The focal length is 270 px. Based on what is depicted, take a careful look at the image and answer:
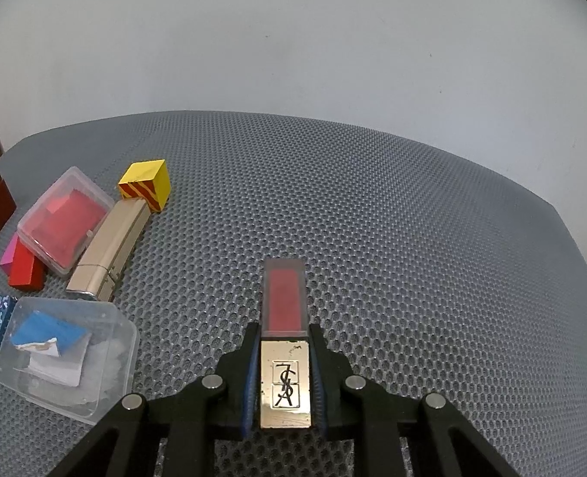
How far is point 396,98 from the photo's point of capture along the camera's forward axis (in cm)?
30.8

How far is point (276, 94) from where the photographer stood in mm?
330

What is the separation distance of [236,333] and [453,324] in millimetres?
128

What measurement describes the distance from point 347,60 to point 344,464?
388 mm

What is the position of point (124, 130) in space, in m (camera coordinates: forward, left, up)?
(0.282, 0.220, 0.147)

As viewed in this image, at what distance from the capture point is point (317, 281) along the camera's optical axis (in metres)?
0.153

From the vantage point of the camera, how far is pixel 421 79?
28.0 centimetres

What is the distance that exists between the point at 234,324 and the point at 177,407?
0.232ft

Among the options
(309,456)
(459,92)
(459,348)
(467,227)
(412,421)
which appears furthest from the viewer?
(459,92)

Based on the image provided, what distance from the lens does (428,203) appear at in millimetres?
215

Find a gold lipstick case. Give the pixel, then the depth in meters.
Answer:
(111, 249), 0.138 meters

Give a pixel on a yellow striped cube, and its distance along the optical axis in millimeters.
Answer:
(146,184), 168 millimeters

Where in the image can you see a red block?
(26, 267)

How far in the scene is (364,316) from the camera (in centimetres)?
14.0

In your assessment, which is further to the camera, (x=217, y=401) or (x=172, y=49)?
(x=172, y=49)

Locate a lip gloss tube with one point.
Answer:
[284,303]

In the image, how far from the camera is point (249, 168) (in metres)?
0.230

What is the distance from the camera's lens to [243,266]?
0.519 feet

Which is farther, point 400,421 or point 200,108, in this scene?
point 200,108

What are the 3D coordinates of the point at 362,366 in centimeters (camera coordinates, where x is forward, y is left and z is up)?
(11.9, -3.5, -6.3)

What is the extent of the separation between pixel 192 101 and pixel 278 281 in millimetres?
344
